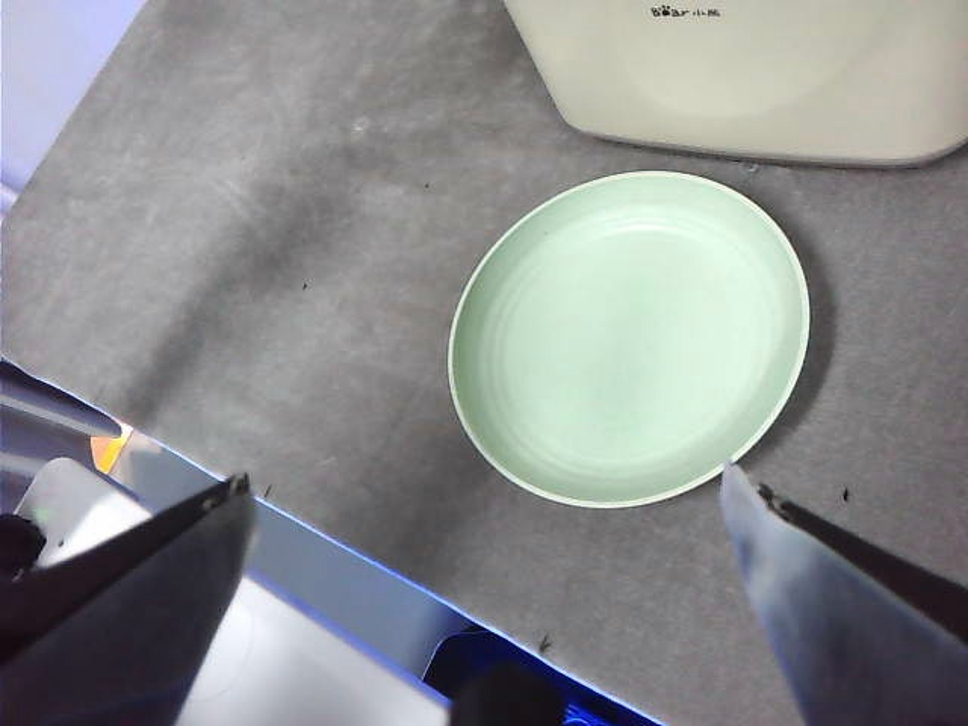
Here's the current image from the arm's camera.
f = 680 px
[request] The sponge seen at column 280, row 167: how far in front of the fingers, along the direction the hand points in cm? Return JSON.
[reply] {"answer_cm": null}
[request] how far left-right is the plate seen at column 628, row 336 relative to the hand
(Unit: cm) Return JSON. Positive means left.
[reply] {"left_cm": -7.5}
